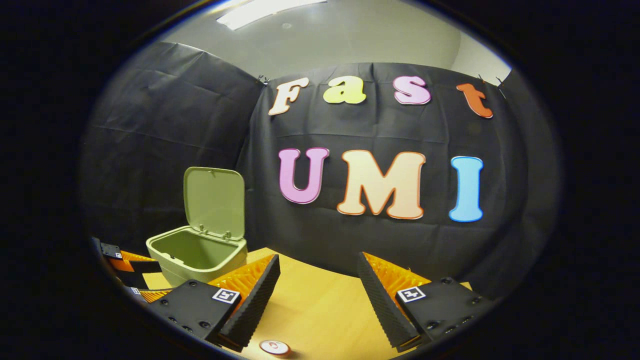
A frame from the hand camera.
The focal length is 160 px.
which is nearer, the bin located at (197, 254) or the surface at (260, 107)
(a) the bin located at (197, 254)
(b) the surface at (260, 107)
(a) the bin located at (197, 254)
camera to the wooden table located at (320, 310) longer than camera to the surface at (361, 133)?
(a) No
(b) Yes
(a) No
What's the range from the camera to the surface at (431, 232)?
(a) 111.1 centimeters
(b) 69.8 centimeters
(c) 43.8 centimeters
(c) 43.8 centimeters
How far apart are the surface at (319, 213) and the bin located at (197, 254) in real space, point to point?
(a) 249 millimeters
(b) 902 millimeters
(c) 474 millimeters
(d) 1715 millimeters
(c) 474 millimeters
